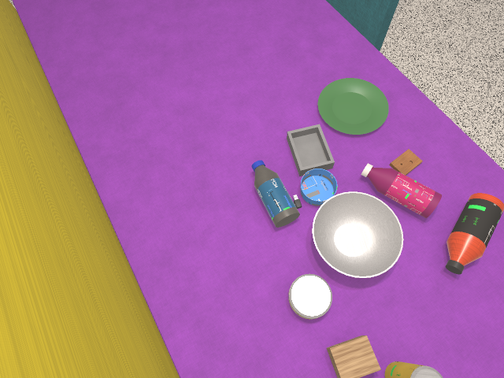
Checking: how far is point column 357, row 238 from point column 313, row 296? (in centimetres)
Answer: 16.8
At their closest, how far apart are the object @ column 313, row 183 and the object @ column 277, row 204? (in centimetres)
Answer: 3.1
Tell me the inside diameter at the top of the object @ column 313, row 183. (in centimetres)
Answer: 8.0
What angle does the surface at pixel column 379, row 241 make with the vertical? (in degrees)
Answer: 51
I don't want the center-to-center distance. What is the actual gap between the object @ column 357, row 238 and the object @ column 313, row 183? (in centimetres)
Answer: 1.4
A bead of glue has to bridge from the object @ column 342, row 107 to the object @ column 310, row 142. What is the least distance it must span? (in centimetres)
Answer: 2.5
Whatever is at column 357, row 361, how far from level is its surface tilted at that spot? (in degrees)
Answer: 0
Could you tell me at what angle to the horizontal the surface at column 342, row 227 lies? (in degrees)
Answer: 3
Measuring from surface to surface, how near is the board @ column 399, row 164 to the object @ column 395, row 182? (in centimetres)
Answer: 2.1
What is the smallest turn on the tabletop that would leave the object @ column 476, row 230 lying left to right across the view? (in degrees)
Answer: 54
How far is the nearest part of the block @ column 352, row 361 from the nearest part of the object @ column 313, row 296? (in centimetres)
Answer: 5.6
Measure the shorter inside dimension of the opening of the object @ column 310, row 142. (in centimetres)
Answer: 6.8
